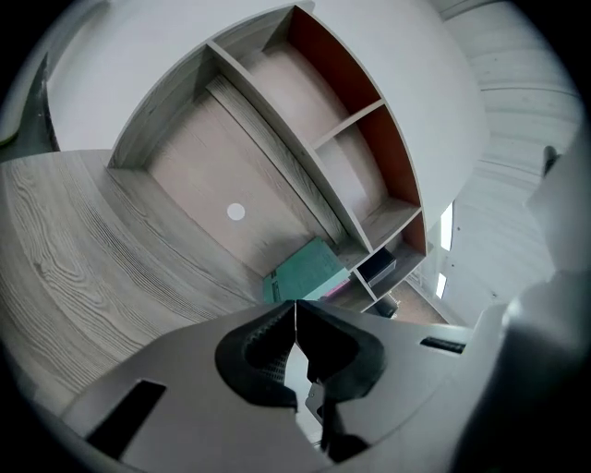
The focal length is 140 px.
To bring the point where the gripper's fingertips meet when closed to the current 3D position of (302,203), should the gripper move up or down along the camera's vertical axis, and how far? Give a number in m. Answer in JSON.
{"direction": "up", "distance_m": 0.142}

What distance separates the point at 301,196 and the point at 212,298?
13.08 inches

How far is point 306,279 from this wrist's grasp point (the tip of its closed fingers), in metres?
0.246

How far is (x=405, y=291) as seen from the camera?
4219 millimetres

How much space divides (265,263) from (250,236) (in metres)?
0.109

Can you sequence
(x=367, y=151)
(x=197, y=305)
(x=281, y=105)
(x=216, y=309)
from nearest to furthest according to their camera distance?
1. (x=197, y=305)
2. (x=216, y=309)
3. (x=281, y=105)
4. (x=367, y=151)

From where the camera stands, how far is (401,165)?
0.298 metres

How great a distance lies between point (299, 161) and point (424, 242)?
51.8cm

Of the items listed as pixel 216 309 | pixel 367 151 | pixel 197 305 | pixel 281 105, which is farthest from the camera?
pixel 367 151

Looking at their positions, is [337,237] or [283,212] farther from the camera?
[337,237]

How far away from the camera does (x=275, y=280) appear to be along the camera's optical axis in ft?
1.415

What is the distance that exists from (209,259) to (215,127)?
1.099 ft

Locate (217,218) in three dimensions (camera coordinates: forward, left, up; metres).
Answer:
(0.371, 0.222, 0.046)

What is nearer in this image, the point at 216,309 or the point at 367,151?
the point at 216,309

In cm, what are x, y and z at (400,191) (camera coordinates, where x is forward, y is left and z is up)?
(37.1, -33.5, 13.6)

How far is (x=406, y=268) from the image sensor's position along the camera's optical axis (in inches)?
18.34

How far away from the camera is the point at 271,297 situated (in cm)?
38.9

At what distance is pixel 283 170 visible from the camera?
13.38 inches

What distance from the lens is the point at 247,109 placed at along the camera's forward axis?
258mm

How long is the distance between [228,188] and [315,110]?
1.029 feet

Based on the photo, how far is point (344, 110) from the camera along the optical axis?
0.301 meters

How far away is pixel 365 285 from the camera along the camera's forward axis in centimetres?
41.0

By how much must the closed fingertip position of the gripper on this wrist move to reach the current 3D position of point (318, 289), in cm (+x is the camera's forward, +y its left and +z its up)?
(19.7, -4.6, -7.4)

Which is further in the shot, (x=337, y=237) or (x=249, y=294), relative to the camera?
(x=337, y=237)

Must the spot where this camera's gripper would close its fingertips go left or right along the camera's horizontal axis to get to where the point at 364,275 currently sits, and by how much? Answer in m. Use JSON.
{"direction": "right", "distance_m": 0.211}

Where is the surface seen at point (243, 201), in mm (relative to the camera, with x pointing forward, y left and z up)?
(366, 141, 90)

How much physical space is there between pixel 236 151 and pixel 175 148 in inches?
6.85
